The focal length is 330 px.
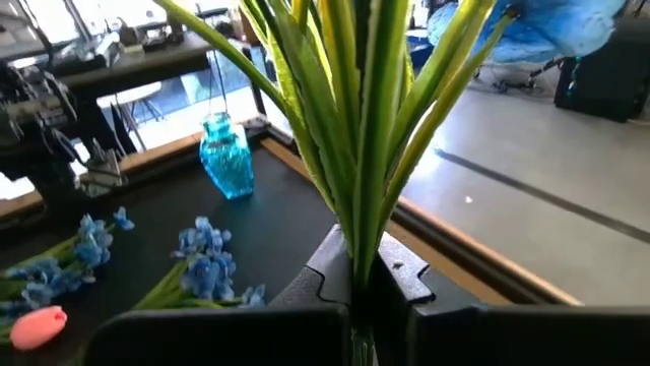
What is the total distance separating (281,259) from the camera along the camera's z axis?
412 mm

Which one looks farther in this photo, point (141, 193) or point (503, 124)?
point (503, 124)

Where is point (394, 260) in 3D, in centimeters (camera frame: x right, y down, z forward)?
(1.5, 1.8, 7.9)

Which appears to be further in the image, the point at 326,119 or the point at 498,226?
the point at 498,226

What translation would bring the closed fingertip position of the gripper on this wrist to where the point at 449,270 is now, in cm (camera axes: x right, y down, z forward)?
(11.9, 7.7, 25.5)

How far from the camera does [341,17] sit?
0.236 feet

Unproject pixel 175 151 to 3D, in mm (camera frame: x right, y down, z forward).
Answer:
(-316, -63, 669)

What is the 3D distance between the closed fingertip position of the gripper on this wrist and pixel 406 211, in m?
0.34

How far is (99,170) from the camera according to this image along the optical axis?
0.59 metres

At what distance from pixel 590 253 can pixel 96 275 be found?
6.470 feet

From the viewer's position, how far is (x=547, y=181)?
82.46 inches

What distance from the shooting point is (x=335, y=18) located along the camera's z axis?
0.236ft

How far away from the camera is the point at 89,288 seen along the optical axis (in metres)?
0.41

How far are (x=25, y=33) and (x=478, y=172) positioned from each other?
11.341ft

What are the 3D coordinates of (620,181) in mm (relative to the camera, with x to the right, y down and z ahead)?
(1758, -12, 2008)

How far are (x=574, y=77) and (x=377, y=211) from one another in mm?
3319

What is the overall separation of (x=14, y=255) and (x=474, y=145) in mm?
2629

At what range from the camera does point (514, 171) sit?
2229 mm

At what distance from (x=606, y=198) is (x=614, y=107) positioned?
3.583 ft

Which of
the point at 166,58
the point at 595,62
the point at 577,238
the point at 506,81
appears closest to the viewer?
the point at 166,58

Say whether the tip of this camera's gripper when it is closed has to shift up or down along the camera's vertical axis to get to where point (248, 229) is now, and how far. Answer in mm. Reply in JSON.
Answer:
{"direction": "down", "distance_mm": 46}

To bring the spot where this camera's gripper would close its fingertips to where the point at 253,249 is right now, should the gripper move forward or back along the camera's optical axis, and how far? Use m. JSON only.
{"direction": "forward", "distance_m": 0.325}

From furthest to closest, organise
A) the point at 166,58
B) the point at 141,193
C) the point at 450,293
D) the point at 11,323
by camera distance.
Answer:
the point at 166,58 → the point at 141,193 → the point at 11,323 → the point at 450,293

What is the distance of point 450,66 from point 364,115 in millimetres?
26

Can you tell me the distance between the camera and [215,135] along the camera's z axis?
1.642ft

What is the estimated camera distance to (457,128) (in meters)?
2.83

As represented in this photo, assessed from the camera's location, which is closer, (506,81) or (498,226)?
(498,226)
